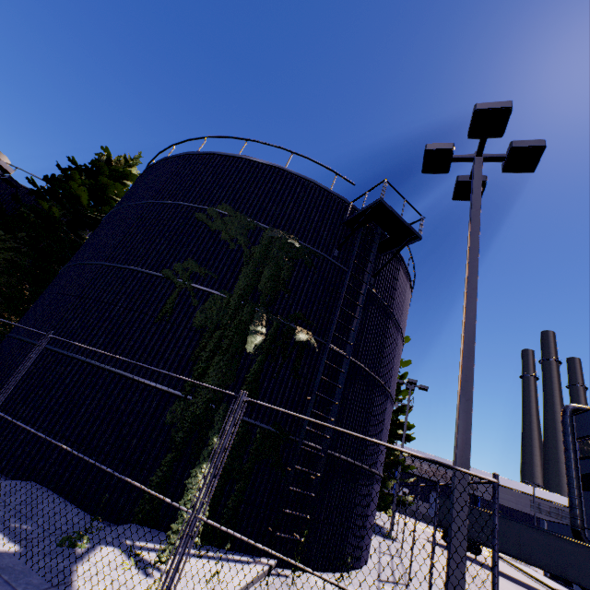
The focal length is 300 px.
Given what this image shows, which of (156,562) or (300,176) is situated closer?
(156,562)

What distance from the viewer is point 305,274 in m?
10.5

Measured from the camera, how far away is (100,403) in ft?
25.1

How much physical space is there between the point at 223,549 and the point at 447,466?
6210 mm

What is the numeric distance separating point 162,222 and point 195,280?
3.02 meters

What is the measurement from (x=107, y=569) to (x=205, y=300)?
20.1ft

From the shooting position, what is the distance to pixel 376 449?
11.3 meters

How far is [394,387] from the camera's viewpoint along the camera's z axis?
44.5 feet

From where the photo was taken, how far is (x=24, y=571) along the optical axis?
13.0 ft

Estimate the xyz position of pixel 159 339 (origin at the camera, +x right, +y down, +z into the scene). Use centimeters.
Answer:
(-390, 129, 852)

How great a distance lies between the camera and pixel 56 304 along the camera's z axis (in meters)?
9.91

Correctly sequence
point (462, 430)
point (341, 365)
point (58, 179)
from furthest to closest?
point (58, 179), point (341, 365), point (462, 430)

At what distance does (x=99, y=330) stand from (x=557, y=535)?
103ft

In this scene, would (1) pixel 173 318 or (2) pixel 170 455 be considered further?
(1) pixel 173 318

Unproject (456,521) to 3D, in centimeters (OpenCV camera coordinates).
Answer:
(205, 286, 373)

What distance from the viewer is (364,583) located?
8797mm

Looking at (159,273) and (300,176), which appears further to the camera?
(300,176)

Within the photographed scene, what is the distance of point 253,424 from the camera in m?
8.18

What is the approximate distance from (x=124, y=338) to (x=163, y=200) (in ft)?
19.0

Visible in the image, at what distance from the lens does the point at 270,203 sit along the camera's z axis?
1122cm

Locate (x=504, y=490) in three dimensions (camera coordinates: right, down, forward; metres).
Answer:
(33.26, 31.07, 46.78)

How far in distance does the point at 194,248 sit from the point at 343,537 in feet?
34.1

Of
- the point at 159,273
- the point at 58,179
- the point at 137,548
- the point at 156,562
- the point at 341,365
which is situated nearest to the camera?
the point at 156,562
